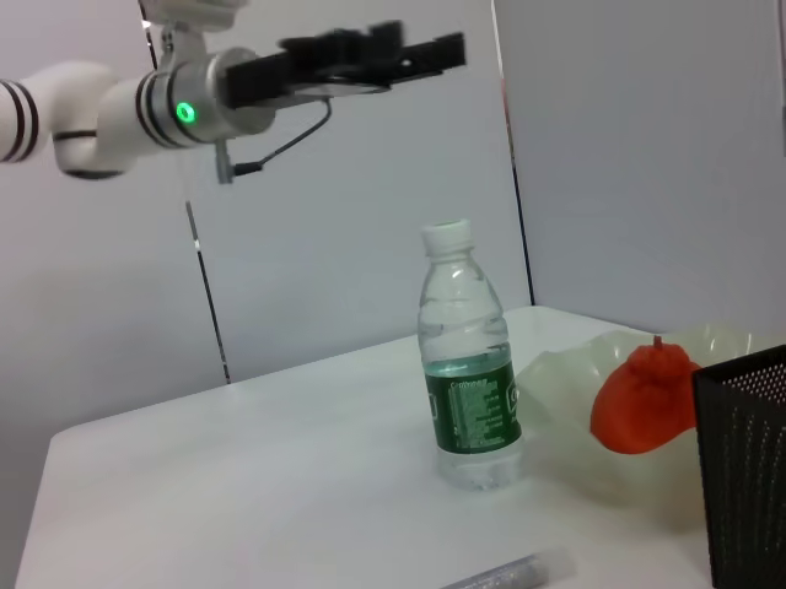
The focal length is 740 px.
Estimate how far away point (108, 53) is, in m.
0.798
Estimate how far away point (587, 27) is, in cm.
76.9
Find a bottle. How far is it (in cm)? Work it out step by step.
Pixel: (462, 328)
Opposite edges: (447, 223), (486, 489)
Size in the image = sqrt((486 - 447)**2 + (489 - 223)**2) = 269 px
Actual size ~ 17.9 cm
Depth = focal length * actual size / size in the image = 740 * 17.9 / 269 = 49.2 cm
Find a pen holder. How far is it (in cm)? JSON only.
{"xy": [741, 393], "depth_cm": 30.7}
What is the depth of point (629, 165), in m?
0.758
